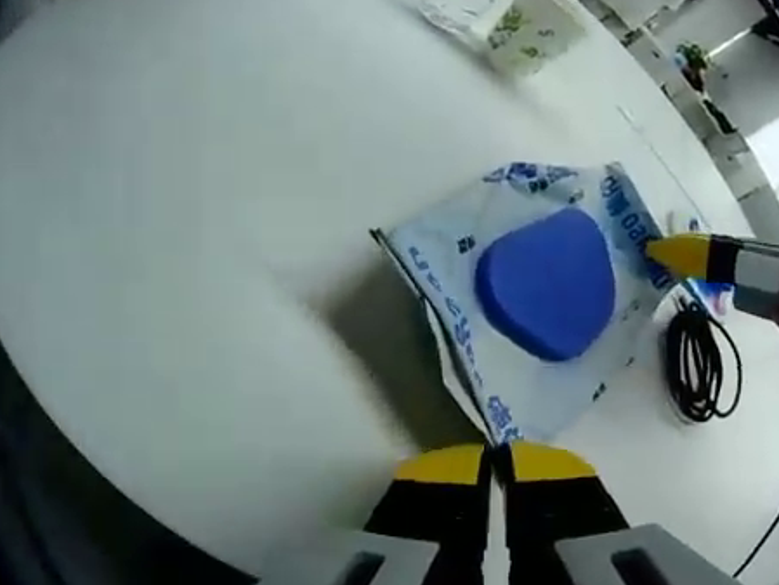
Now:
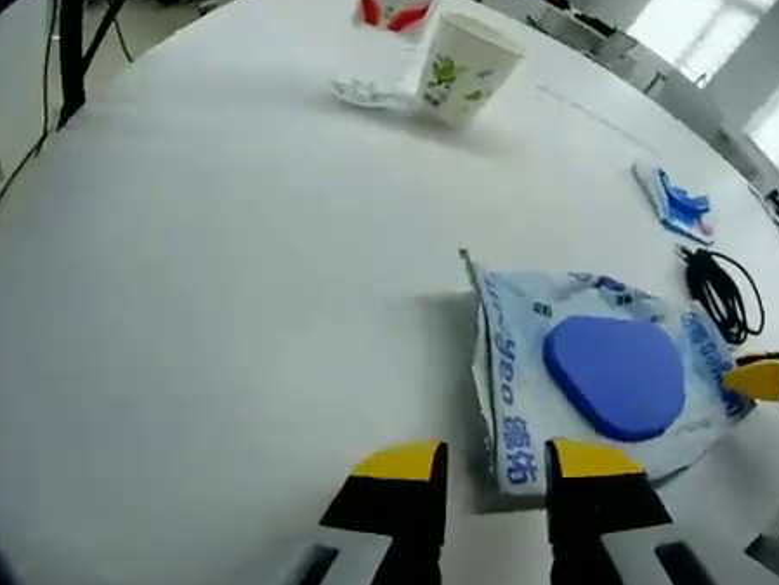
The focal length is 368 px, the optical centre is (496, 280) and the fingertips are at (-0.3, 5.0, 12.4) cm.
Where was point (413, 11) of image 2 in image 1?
out of view
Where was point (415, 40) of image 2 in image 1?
out of view
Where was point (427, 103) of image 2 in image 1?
[489, 45]
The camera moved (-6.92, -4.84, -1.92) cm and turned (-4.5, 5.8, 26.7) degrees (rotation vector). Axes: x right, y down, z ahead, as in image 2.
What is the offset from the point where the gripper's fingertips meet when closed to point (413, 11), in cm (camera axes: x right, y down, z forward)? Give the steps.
Same point in image 1: out of view, so can't triangulate
Depth by eye: about 18.8 cm
Right of the camera: about -5.4 cm
Down from the camera: about -17.5 cm
Offset = (right, down, depth) - fingertips = (-5.4, -17.5, 18.8) - (-0.3, 5.0, 12.4) = (-5.1, -22.5, 6.4) cm
Between the fingers? no
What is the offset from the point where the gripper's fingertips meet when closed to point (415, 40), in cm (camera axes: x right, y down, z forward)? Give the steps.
Same point in image 1: out of view, so can't triangulate
Depth by eye: about 21.3 cm
Right of the camera: about -5.7 cm
Down from the camera: about -16.7 cm
Offset = (right, down, depth) - fingertips = (-5.7, -16.7, 21.3) - (-0.3, 5.0, 12.4) = (-5.4, -21.7, 8.9) cm
Between the fingers? no
